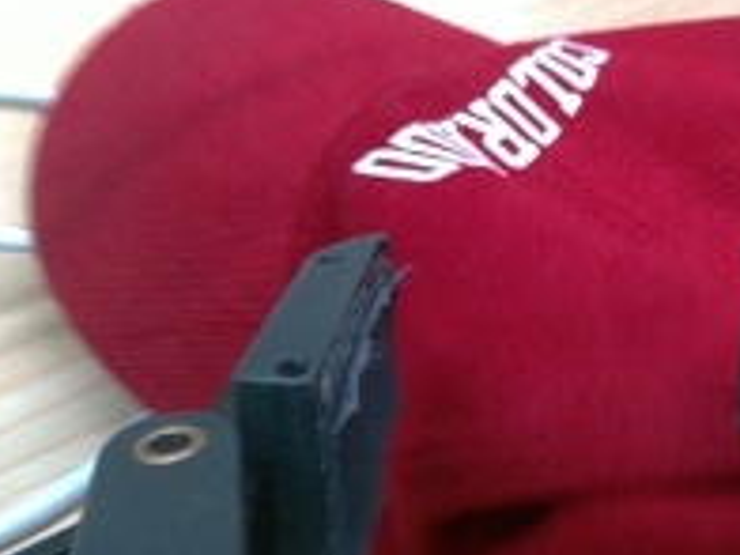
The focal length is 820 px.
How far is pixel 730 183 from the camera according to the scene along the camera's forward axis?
169 mm

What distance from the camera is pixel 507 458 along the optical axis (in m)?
0.104

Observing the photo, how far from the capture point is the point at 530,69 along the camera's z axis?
186 mm

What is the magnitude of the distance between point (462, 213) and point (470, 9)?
0.169m

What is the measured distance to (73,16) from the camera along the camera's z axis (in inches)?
10.69

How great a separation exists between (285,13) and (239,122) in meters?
0.046

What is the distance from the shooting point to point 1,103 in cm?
24.6

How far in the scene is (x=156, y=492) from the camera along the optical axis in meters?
0.064

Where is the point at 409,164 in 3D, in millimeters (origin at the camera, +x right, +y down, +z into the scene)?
(8, -22, 160)

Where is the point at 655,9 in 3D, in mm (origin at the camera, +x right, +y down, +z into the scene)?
(108, -102, 296)

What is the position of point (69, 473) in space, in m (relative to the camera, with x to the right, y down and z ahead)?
(-0.061, 0.041, 0.182)

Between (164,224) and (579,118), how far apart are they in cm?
9.3

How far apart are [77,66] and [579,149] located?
124 mm

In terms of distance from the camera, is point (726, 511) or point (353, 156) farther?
point (353, 156)

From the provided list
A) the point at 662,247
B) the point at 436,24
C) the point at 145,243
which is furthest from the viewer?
the point at 436,24

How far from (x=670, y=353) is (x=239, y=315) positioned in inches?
3.33

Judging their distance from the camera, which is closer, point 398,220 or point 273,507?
point 273,507

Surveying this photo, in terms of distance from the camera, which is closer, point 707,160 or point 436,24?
point 707,160

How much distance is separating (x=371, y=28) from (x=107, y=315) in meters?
0.097

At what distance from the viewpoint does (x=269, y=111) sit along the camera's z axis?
188 mm

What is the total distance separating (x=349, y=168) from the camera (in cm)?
16.2

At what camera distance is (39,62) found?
259mm

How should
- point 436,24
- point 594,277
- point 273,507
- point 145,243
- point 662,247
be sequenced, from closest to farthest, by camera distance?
point 273,507 → point 594,277 → point 662,247 → point 145,243 → point 436,24
